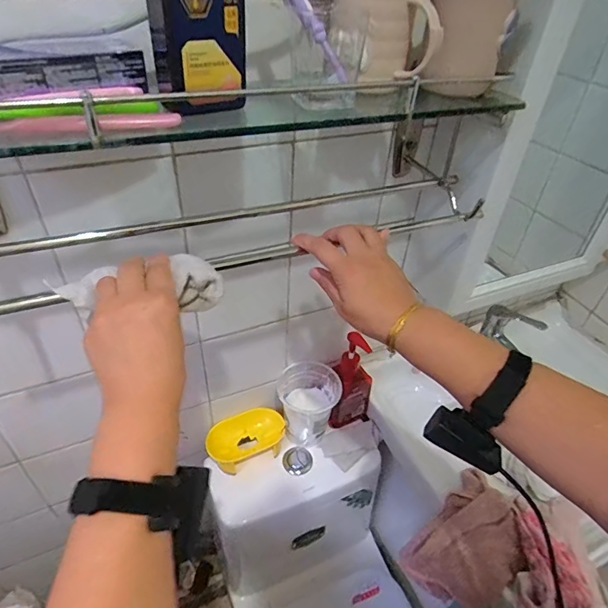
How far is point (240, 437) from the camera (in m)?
0.82
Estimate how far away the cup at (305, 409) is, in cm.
86.0
